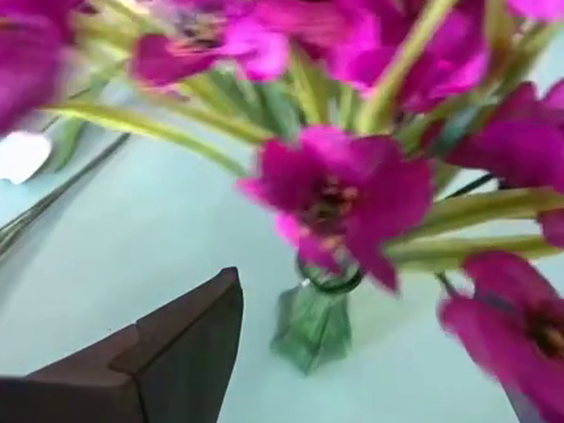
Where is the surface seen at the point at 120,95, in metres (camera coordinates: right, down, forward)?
(-0.158, -0.114, 0.434)

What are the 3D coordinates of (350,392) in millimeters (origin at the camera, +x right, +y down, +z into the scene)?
(49, 129, 296)

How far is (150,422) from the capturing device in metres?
0.063

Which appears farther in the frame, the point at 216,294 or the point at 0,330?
the point at 0,330

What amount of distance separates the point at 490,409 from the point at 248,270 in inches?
8.21

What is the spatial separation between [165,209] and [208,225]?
0.131 ft

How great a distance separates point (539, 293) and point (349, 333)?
20.6 cm

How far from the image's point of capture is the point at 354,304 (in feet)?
1.085

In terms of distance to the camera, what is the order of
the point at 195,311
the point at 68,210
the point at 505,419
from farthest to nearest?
the point at 68,210, the point at 505,419, the point at 195,311

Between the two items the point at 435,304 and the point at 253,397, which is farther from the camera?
the point at 435,304

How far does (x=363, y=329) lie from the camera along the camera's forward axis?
320mm

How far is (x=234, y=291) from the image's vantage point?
98mm

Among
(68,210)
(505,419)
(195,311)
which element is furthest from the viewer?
(68,210)

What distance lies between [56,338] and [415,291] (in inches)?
10.61

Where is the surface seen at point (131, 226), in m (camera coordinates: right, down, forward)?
(-0.122, 0.012, 0.359)

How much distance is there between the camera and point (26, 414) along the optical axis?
0.041 m

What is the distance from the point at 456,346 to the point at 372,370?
0.070 m

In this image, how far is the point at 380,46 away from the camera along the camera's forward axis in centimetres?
7.4

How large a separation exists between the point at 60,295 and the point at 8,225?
7.8 cm

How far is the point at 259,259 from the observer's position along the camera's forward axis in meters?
0.347

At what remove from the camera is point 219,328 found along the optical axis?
0.089 meters

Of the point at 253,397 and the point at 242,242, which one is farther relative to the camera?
the point at 242,242

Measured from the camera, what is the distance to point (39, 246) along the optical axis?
0.347m
